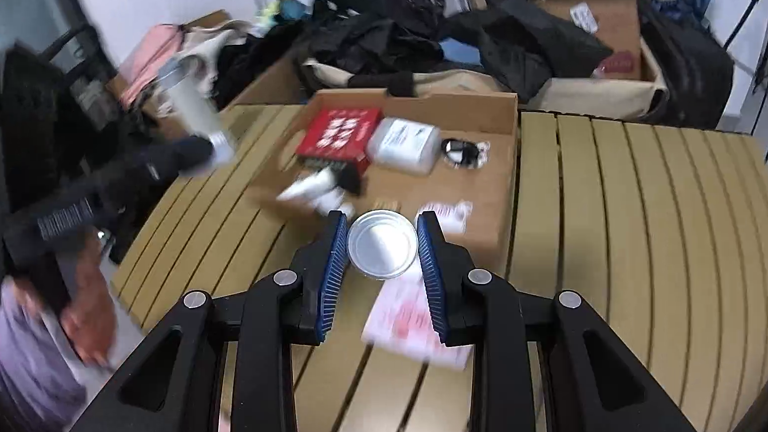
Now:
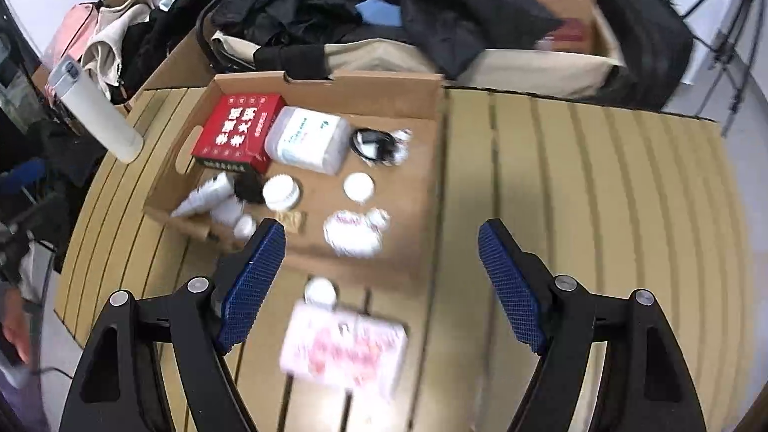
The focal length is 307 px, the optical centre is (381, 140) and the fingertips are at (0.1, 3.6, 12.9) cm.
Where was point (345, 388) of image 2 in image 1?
[424, 358]
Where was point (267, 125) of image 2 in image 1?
[368, 131]
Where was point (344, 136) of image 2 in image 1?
[436, 143]
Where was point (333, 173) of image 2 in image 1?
[426, 172]
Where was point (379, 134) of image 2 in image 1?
[465, 143]
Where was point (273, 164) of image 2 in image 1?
[371, 165]
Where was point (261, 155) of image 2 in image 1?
[362, 156]
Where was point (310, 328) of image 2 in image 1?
[399, 296]
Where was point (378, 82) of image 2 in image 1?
[466, 99]
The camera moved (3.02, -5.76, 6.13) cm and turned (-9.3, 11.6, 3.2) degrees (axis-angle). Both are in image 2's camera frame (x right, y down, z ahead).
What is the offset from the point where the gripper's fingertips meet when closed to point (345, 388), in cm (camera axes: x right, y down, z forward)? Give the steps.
In image 1: (424, 358)
Lens distortion: too large to triangulate
Depth ≈ 18.9 cm
Right of the camera ≈ -3.0 cm
Down from the camera ≈ 20.4 cm
From the fingertips = (right, down, depth) - fingertips = (-3.0, 20.4, 18.9) - (0.1, 3.6, 12.9) = (-3.1, 16.8, 6.0) cm
Between the fingers? no
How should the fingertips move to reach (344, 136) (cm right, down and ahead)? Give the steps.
In image 1: (436, 143)
Lens distortion: small
With the camera's turn undone = (436, 143) rotated by (9.3, -11.6, -3.2) degrees = (372, 92)
Shift in y = 92 - 136 = -44 px
Pixels from centre = 92 - 140 = -48 px
Depth = (focal length · move down - pixels from centre · move ahead) / shift = (307 · (-5.76) - (-48) · 6.13) / (-44) = (-1768.32 - (-294.24)) / (-44) = -1474.08 / (-44) = 33.5 cm
Right of the camera = (x - centre x) · depth / focal length = (344 - 381) · 33.5 / 307 = -4.0 cm
Down from the camera = (y - centre y) · depth / focal length = (136 - 140) · 33.5 / 307 = -0.4 cm
From the fingertips = (right, down, depth) - fingertips = (-4.0, -0.4, 33.5) - (0.1, 3.6, 12.9) = (-4.1, -4.0, 20.6) cm
Between the fingers? no
